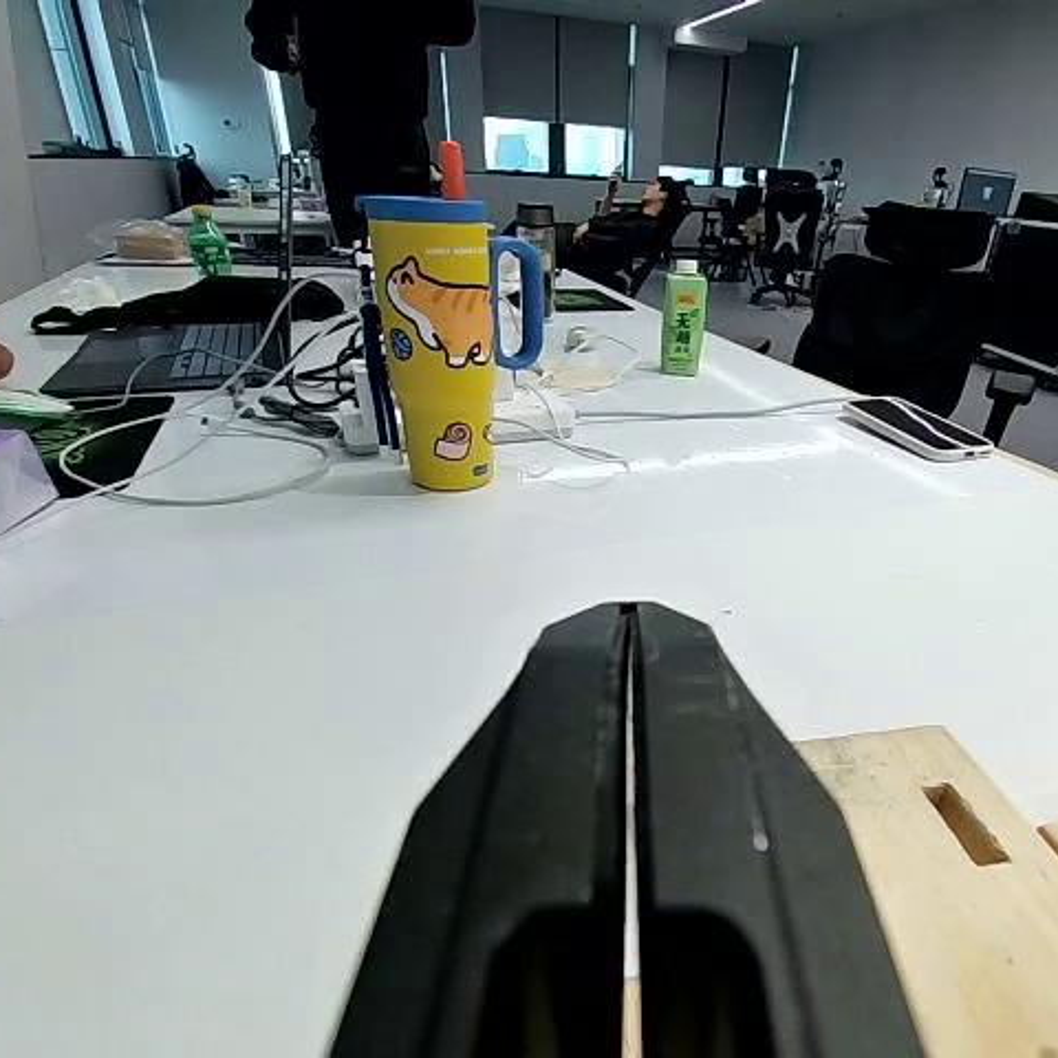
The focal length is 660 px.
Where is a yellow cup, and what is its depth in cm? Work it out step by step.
Position in the image: (433, 247)
Opposite edges: (444, 201), (491, 477)
Size in the image = √((491 - 444)² + (477 - 201)²) = 280 px
Actual size ≈ 20.5 cm
Depth = focal length · actual size / size in the image = 660 · 20.5 / 280 = 48.3 cm
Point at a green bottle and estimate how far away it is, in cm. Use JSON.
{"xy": [686, 287], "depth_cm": 87.1}
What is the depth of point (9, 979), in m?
0.205
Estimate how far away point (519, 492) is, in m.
0.555
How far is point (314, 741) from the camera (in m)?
0.300
